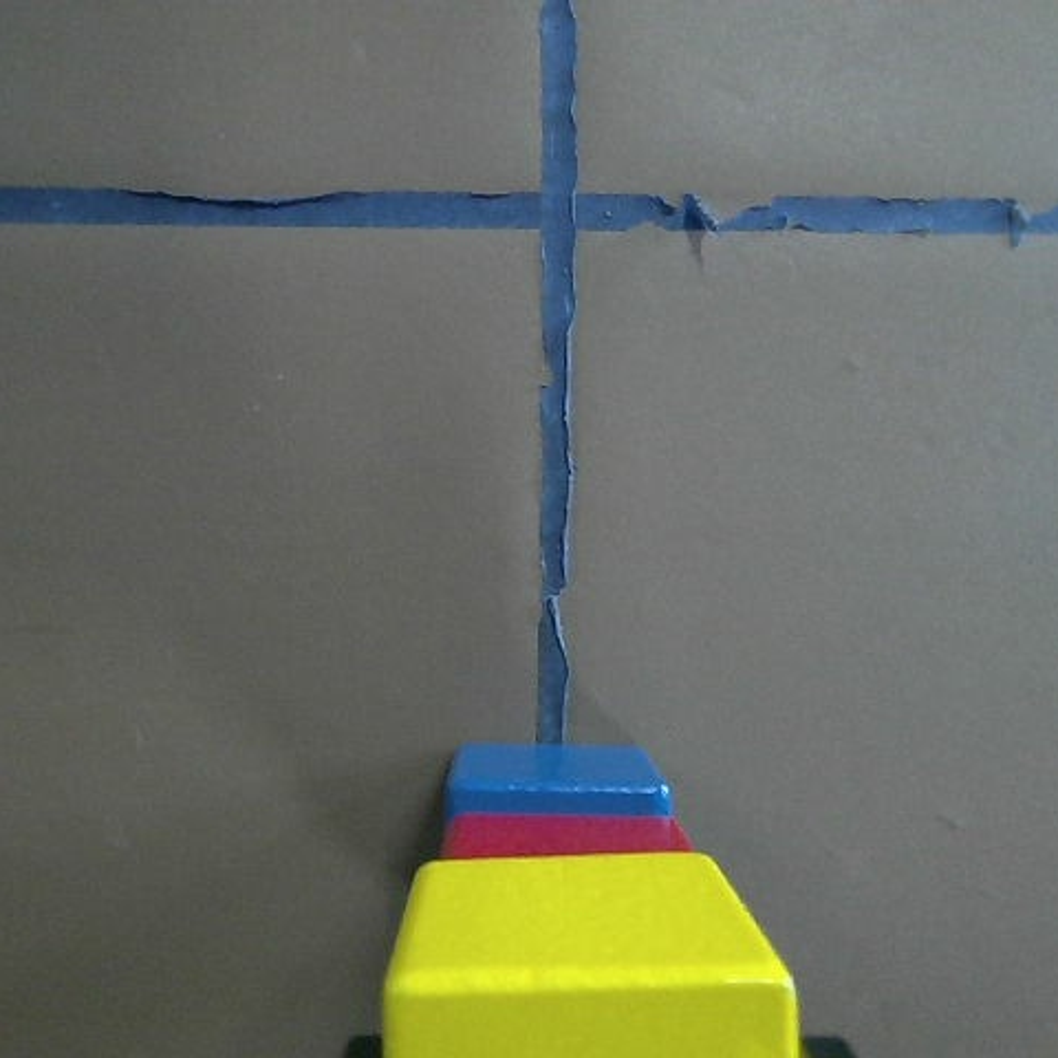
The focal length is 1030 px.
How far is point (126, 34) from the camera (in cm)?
27.5
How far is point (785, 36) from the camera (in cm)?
28.0
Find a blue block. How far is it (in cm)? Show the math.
Location: (521, 781)
Edges: (447, 781), (661, 777)
Apparent span = √((661 − 447)² + (781 − 777)²) = 214 px
Physical span ≈ 5.0 cm
Depth = focal length × physical span ÷ apparent span = 1030 × 5.0 ÷ 214 = 24.1 cm
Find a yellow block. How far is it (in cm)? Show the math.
Location: (547, 957)
Edges: (393, 955), (776, 955)
Apparent span = 776 − 393 = 383 px
Physical span ≈ 5.3 cm
Depth = focal length × physical span ÷ apparent span = 1030 × 5.3 ÷ 383 = 14.3 cm
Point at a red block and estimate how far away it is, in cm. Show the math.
Location: (477, 836)
Edges: (446, 836), (686, 836)
Apparent span = 686 − 446 = 240 px
Physical span ≈ 5.0 cm
Depth = focal length × physical span ÷ apparent span = 1030 × 5.0 ÷ 240 = 21.5 cm
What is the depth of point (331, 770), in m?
0.272
